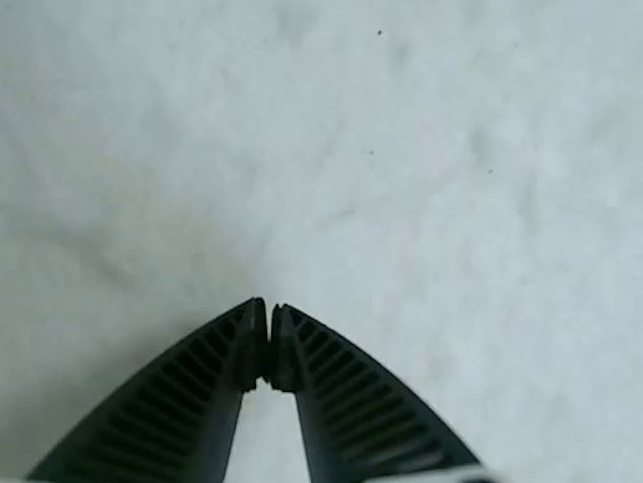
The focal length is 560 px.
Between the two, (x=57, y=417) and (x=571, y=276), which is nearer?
(x=57, y=417)

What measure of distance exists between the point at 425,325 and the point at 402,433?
2.27 inches

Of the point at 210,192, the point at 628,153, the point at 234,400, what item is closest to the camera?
the point at 234,400

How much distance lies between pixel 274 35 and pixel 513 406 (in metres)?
0.116

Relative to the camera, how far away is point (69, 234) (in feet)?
0.415

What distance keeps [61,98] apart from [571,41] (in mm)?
135

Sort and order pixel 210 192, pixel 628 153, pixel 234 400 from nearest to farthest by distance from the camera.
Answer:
pixel 234 400 → pixel 210 192 → pixel 628 153

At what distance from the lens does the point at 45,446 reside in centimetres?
12.4

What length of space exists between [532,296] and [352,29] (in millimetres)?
86

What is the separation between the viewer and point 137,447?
0.288ft

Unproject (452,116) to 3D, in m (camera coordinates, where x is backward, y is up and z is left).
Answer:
(-0.151, 0.033, -0.035)

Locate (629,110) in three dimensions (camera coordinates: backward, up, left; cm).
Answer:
(-16.3, 3.7, -8.8)

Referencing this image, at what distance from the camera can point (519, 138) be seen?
15.5cm

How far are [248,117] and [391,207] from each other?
0.141 ft

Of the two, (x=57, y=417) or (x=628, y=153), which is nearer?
(x=57, y=417)

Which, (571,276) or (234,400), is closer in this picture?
(234,400)

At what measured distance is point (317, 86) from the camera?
0.144 meters

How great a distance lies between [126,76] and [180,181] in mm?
27

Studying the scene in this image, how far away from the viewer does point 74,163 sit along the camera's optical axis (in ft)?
0.420

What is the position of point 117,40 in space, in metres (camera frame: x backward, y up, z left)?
(-0.133, 0.048, 0.048)

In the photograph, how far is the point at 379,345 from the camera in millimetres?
144

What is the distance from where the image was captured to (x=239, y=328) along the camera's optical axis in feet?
0.387

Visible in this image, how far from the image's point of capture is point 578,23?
0.161 m
